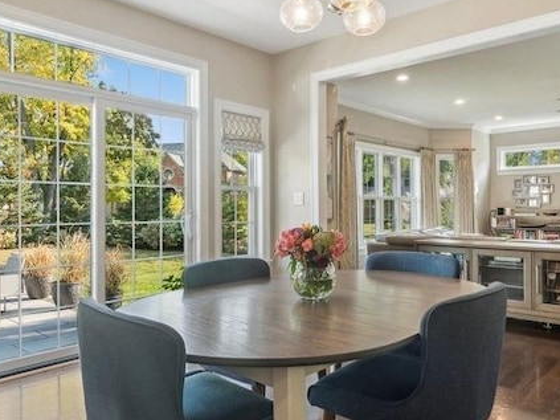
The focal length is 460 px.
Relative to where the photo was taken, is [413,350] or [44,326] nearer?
[413,350]

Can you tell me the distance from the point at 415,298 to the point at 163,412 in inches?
47.1

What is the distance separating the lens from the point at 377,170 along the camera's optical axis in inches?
304

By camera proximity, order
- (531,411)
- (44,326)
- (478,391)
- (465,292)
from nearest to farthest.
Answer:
(478,391) → (465,292) → (531,411) → (44,326)

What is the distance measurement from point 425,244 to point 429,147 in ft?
14.7

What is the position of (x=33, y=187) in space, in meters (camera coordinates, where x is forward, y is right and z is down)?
(3.28, -1.74, -0.16)

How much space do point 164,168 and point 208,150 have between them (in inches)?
17.9

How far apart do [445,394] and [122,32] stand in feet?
11.2

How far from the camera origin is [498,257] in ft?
15.3

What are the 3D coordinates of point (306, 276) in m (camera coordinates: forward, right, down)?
(1.99, 0.11, 0.28)

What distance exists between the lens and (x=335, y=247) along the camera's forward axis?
6.41 ft

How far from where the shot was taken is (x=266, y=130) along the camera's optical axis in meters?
4.78

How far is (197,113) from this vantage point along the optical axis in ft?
13.7

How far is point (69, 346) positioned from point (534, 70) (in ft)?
18.9

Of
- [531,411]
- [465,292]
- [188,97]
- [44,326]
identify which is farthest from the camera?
[188,97]

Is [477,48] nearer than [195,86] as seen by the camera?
Yes

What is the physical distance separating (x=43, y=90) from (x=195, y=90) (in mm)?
1309

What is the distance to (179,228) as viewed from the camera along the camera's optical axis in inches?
162

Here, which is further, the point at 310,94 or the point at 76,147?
the point at 310,94

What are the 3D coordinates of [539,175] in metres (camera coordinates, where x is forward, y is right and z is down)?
(9.40, 5.24, -0.69)

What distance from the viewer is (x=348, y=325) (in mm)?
1596

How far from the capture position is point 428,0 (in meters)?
3.58

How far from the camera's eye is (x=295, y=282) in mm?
2022
